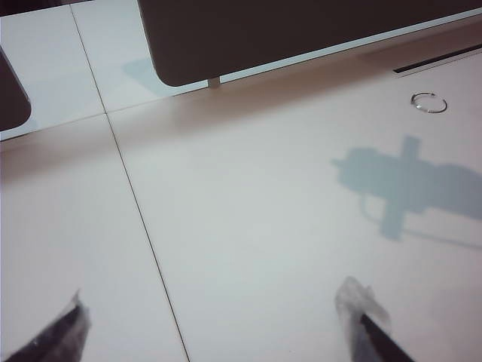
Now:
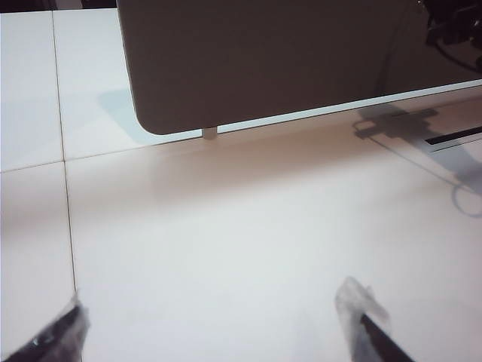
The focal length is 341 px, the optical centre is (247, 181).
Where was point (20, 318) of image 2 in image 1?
[98, 205]
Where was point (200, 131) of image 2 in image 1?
[206, 82]
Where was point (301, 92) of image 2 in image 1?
[286, 40]
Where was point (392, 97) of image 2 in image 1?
[372, 38]
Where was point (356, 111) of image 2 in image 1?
[337, 54]
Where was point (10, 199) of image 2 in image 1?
[73, 141]
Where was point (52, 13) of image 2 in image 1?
[70, 6]
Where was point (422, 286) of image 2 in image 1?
[377, 166]
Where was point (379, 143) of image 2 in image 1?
[355, 76]
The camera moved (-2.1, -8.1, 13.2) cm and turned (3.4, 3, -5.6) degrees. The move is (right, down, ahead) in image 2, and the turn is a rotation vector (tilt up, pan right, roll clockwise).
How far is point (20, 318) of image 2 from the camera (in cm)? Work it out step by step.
In image 1: (98, 205)
Lens distortion: small
Without the rotation = (98, 205) rotated by (-3.4, -3, 5.6) degrees = (73, 210)
Parallax in y = 210 - 318 = -108 px
Pixels from centre = 210 - 181 = 29 px
Depth = (focal length · move down - pixels from centre · move ahead) / parallax = (341 · (-8.1) - 29 · 13.2) / (-108) = (-2762.1 - 382.8) / (-108) = -3144.9 / (-108) = 29.1 cm
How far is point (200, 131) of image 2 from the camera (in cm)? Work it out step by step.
In image 1: (206, 82)
Lens distortion: small
Without the rotation = (206, 82) rotated by (-3.4, -3, 5.6) degrees = (197, 99)
Parallax in y = 99 - 131 = -32 px
Pixels from centre = 99 - 181 = -82 px
Depth = (focal length · move down - pixels from centre · move ahead) / parallax = (341 · (-8.1) - (-82) · 13.2) / (-32) = (-2762.1 - (-1082.4)) / (-32) = -1679.7 / (-32) = 52.5 cm
